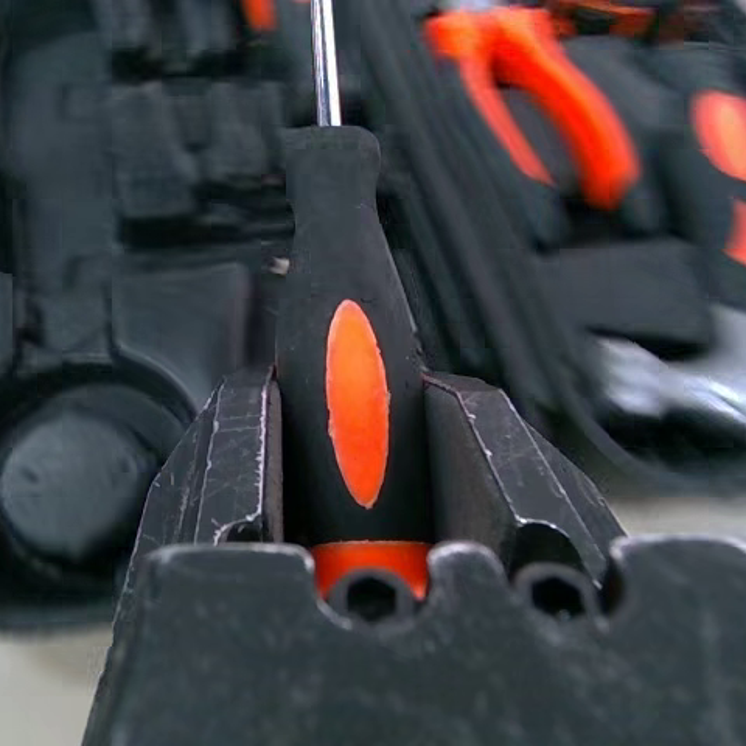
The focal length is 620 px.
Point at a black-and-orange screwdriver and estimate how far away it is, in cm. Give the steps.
Location: (342, 328)
Endpoints: (283, 303), (401, 296)
Apparent size = sqrt((401 - 283)**2 + (303 - 296)**2) = 118 px
Actual size ~ 1.8 cm
Depth = focal length * actual size / apparent size = 620 * 1.8 / 118 = 9.5 cm
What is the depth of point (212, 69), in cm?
20.9
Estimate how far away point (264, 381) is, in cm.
8.5
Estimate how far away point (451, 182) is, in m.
0.174
